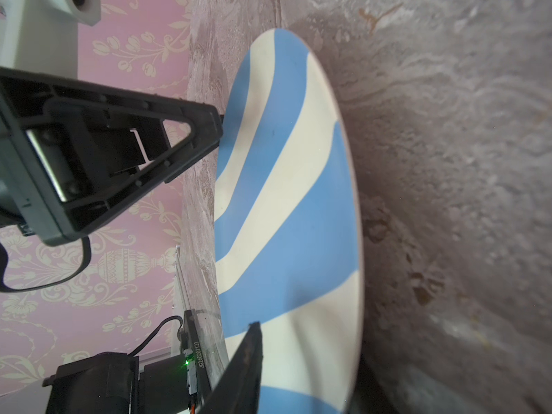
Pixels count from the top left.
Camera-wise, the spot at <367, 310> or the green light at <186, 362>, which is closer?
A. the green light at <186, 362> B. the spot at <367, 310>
B
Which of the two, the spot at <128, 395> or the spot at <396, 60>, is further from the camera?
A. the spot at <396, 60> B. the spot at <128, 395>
B
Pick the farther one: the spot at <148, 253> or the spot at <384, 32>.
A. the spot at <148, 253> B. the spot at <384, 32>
A
